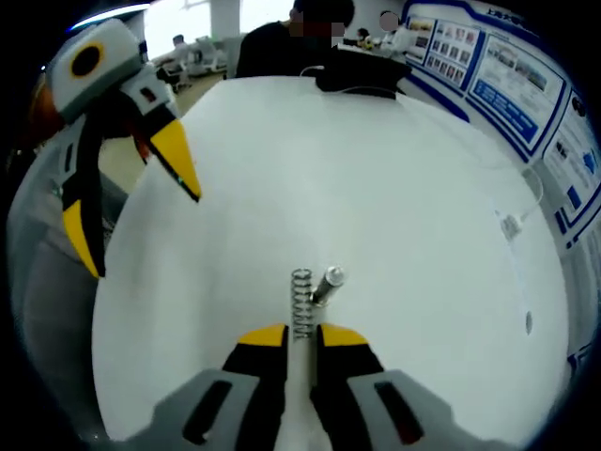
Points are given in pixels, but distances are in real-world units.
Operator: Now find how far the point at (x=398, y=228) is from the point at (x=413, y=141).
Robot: approx. 22cm
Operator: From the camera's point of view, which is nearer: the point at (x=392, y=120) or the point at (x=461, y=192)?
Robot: the point at (x=461, y=192)
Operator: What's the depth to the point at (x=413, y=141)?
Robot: approx. 29cm
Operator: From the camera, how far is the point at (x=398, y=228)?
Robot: approx. 19cm
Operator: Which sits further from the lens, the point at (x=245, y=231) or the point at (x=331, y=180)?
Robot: the point at (x=331, y=180)
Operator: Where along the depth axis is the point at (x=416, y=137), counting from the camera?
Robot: approx. 30cm
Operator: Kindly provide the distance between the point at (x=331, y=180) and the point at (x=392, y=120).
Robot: approx. 26cm
